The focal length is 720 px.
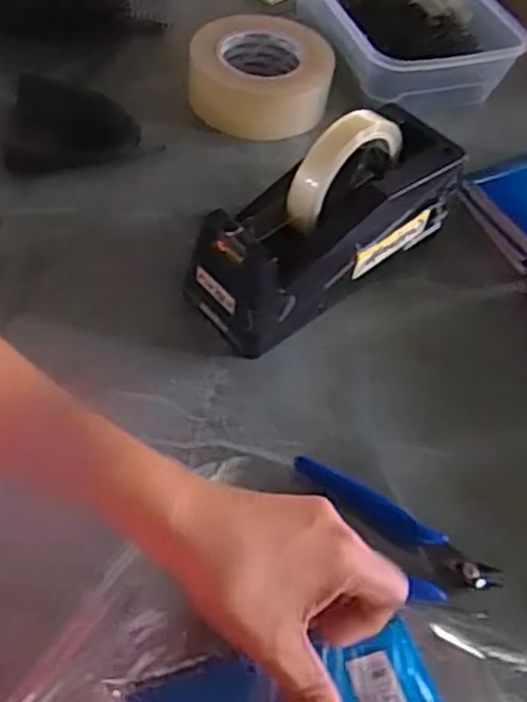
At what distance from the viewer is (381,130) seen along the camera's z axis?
1.576 ft

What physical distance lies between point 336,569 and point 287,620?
29 mm

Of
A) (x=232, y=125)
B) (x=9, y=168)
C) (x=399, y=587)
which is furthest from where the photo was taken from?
(x=232, y=125)

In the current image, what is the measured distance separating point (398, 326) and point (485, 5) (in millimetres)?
414

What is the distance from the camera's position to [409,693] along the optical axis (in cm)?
35.7

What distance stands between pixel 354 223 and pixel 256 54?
0.293 metres

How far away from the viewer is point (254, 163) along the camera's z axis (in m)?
0.632

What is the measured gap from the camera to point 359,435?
0.486m

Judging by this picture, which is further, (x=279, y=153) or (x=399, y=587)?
(x=279, y=153)

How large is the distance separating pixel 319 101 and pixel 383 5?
0.208 metres

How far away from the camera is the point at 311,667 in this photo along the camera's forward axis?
1.084ft

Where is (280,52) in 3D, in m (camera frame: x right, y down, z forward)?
(0.018, -0.292, 0.674)

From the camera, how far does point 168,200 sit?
1.951ft

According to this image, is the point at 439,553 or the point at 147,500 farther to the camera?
the point at 439,553

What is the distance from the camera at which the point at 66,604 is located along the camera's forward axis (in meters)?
0.398

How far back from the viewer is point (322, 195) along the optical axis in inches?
18.75

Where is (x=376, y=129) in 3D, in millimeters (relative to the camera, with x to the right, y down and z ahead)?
(76, -149, 475)

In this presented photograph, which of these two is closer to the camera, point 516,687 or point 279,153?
point 516,687

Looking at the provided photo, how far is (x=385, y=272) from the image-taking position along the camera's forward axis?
0.560m

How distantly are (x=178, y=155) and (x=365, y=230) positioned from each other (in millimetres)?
216

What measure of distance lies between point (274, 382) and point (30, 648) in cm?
21.1

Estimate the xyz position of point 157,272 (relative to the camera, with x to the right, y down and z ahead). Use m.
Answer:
(-0.081, -0.061, 0.546)

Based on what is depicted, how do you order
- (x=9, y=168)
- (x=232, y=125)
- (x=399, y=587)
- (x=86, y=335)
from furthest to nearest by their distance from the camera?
1. (x=232, y=125)
2. (x=9, y=168)
3. (x=86, y=335)
4. (x=399, y=587)
